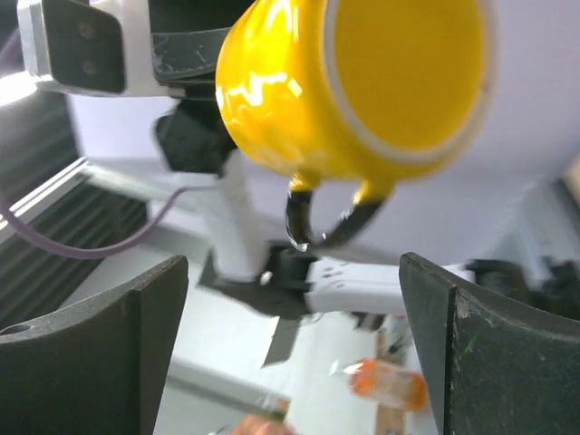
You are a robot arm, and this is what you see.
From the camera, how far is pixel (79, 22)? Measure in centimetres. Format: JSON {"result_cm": 17.8}
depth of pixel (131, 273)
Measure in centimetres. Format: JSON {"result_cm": 319.1}
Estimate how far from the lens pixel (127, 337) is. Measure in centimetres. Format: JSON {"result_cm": 9.7}
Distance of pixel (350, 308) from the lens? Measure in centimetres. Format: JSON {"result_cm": 46.2}
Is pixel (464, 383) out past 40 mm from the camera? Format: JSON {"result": true}
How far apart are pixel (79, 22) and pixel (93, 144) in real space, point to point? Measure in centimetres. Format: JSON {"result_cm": 71.6}
